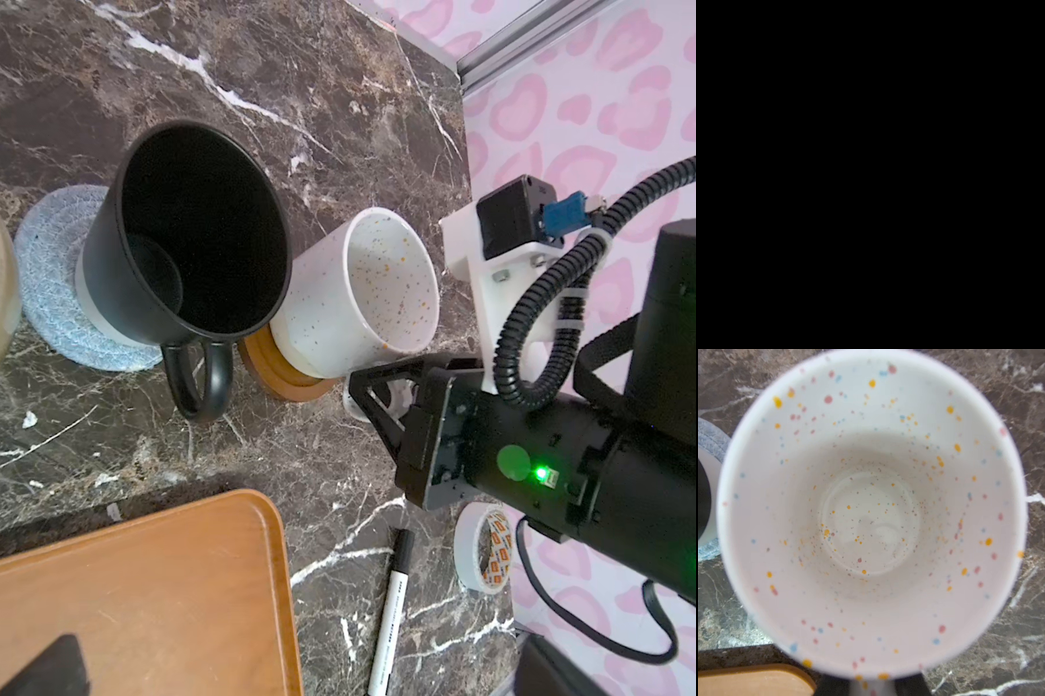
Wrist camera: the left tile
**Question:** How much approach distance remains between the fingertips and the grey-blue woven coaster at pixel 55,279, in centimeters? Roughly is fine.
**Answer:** 20 centimeters

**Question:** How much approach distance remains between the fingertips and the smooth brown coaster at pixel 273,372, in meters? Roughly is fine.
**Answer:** 0.25 meters

